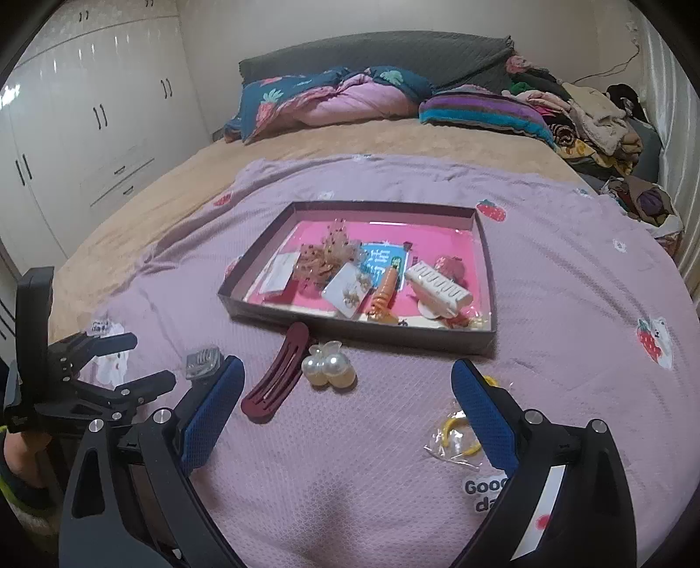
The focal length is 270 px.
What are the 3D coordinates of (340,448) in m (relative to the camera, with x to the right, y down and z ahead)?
(-0.006, 0.133, 0.192)

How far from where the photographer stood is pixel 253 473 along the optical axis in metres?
0.18

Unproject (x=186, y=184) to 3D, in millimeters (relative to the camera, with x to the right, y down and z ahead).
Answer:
(-632, -405, 864)

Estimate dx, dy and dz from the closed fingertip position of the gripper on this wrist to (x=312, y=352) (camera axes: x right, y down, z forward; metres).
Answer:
(-0.034, 0.024, 0.113)

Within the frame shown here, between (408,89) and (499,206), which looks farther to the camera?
(408,89)

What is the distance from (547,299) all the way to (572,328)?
5.0cm

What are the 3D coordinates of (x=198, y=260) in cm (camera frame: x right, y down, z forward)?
(-25.6, -4.6, 41.2)

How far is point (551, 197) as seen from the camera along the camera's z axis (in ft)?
1.41

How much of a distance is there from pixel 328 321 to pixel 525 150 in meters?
0.93

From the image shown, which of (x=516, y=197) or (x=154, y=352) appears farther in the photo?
(x=516, y=197)

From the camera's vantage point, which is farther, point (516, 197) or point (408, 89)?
point (408, 89)

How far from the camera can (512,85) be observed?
1132 mm

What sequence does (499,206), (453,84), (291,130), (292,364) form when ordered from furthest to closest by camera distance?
(453,84)
(291,130)
(499,206)
(292,364)

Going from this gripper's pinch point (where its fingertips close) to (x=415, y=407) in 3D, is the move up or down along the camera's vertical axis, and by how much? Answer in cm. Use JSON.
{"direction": "down", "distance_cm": 6.6}

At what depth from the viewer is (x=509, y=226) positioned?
0.37 metres

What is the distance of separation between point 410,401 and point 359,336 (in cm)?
8.0

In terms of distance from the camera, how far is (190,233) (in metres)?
0.47

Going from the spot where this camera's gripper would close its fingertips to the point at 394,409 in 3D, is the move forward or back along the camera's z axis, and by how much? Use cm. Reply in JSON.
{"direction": "forward", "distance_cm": 8.1}

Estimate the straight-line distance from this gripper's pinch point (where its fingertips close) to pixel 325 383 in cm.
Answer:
12.3

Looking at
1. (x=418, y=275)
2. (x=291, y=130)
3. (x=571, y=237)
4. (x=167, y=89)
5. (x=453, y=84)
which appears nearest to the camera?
(x=418, y=275)

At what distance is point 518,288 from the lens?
0.28 meters

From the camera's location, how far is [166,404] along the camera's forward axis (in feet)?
0.74

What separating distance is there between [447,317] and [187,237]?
470 millimetres

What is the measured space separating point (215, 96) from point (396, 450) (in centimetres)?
306.4

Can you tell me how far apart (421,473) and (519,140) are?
1143 millimetres

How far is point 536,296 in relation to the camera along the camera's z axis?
26.5 centimetres

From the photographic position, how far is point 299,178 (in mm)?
581
